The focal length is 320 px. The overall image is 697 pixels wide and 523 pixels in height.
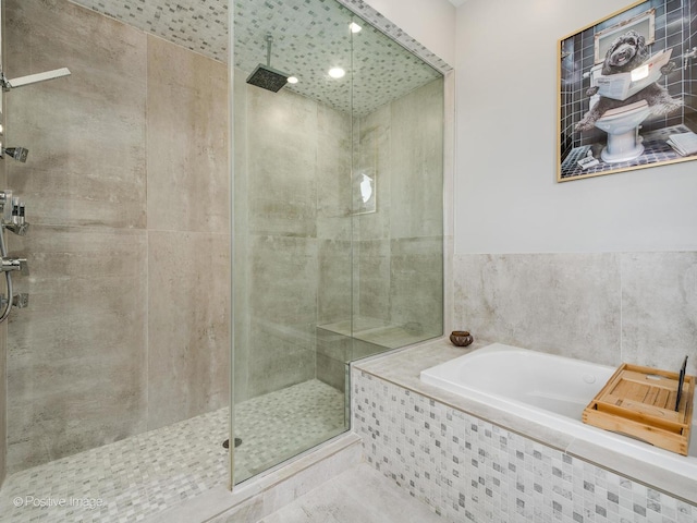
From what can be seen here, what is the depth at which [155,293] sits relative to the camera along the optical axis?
2045mm

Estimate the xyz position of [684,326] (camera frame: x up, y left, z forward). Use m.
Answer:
(-0.30, -1.57, 1.52)

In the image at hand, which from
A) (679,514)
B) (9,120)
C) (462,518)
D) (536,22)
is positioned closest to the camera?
(679,514)

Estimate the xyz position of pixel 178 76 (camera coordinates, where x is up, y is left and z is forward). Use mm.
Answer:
(1200, 1108, 2111)

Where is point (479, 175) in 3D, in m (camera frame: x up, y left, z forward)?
(0.60, -0.92, 2.28)

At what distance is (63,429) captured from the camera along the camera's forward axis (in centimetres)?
174

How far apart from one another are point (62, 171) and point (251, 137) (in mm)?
1167

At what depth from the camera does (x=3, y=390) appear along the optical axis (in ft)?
5.16

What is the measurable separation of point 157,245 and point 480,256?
215 centimetres

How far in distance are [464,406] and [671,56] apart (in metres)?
1.88

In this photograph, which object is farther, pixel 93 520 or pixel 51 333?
pixel 51 333

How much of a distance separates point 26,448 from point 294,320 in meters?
1.51

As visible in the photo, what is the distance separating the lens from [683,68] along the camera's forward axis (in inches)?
58.8

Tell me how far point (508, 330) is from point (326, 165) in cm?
156

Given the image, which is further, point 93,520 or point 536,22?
point 536,22

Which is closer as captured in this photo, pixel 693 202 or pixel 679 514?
pixel 679 514

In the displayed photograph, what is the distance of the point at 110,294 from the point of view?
74.2 inches

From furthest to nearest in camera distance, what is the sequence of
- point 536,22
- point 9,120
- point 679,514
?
point 536,22 > point 9,120 > point 679,514

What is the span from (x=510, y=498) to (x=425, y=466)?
352mm

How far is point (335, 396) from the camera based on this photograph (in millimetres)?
1756

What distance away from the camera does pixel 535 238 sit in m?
2.01

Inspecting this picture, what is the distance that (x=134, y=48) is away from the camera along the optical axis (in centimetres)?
194

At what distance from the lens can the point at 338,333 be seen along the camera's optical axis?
5.98 feet
